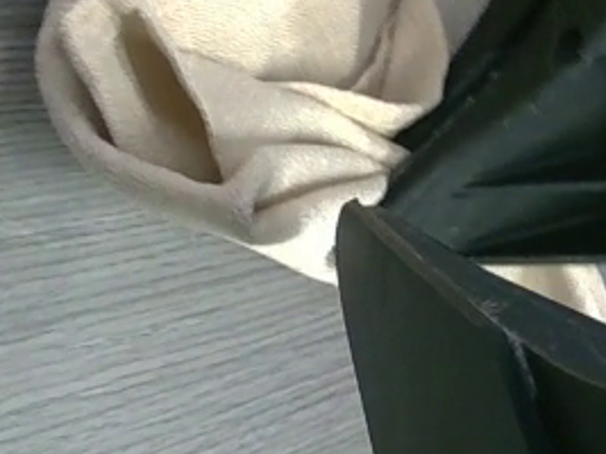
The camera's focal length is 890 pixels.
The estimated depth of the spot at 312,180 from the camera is 204 mm.
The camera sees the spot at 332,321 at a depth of 265 mm.
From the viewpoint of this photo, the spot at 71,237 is 190 mm away.
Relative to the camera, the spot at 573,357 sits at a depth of 88 mm.
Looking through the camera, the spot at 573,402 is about 79 mm away.
